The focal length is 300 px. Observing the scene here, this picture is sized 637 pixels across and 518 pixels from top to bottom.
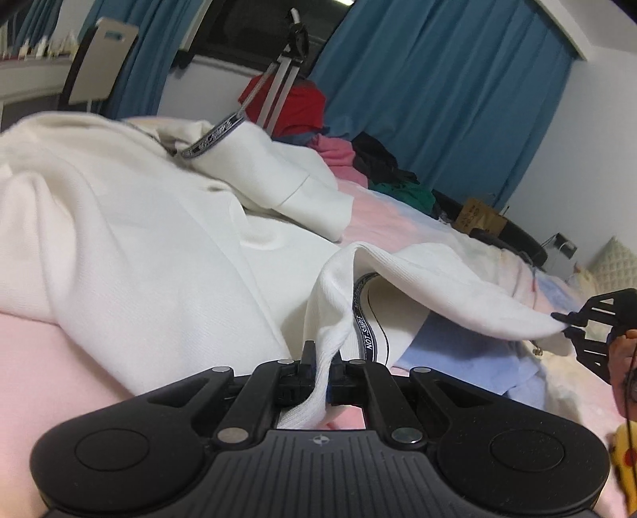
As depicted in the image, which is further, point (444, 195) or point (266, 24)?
point (444, 195)

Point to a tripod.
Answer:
(285,80)

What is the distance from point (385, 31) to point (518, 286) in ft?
5.030

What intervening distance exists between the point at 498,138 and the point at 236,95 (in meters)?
1.726

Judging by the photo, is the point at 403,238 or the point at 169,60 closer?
the point at 403,238

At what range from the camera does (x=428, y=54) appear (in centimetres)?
134.6

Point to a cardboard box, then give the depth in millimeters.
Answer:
[479, 216], 1606 millimeters

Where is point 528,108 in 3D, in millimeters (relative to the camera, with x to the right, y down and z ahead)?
(1475, -1219, 1516)

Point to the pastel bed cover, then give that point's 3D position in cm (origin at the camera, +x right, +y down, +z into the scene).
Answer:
(382, 215), at (12.2, -13.0, 60.4)

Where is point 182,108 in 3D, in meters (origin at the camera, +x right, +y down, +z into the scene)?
(-0.835, -1.005, 1.428)

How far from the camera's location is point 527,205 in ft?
5.767

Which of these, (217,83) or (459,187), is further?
(459,187)

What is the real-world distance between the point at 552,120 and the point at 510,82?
51.6cm

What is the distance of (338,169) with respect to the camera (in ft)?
4.492

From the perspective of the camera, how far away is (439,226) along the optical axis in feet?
2.436

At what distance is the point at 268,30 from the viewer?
1.300 metres

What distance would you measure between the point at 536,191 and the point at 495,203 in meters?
0.351

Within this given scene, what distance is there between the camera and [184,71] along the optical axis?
4.275ft

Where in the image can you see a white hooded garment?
(130, 222)

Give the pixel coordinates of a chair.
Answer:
[100, 63]

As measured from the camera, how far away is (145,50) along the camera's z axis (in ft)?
3.577

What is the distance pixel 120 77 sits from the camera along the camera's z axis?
1130 mm
